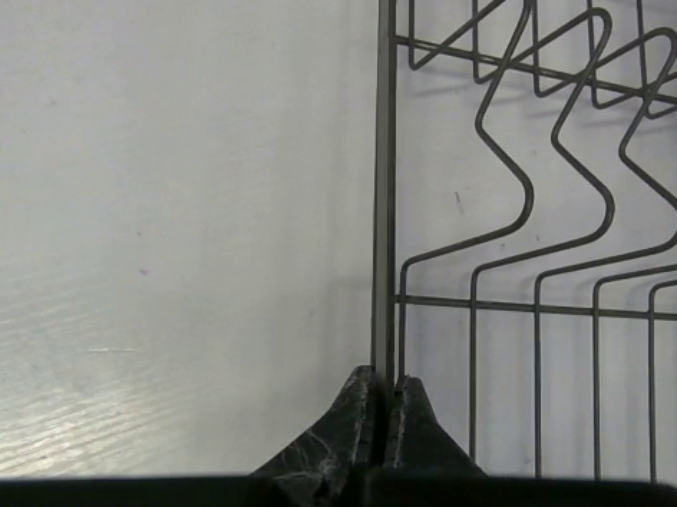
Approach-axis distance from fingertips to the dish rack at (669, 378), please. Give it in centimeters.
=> 7.4 centimeters
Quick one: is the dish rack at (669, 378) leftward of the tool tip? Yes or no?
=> no
